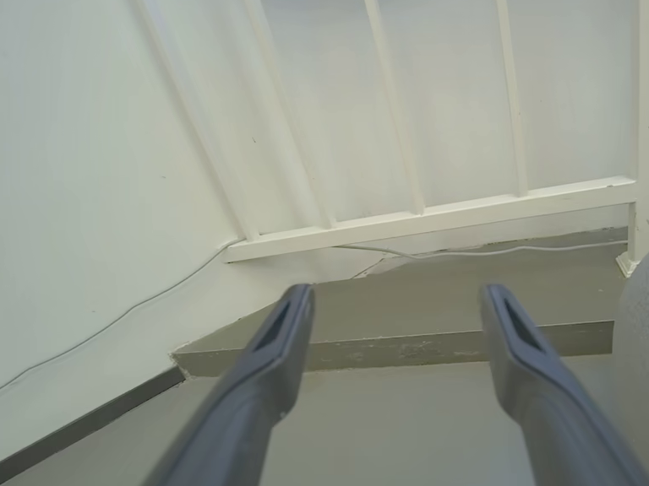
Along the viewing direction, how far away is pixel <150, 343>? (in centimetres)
89.0 cm.
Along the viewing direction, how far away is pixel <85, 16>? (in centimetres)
73.0 cm.
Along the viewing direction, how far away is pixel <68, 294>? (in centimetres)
80.7 cm.
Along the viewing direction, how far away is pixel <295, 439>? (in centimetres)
67.2 cm.
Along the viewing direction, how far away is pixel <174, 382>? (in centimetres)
93.1 cm.
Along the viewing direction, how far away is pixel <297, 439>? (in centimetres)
67.0 cm.
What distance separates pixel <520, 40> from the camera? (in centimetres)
73.5 cm.
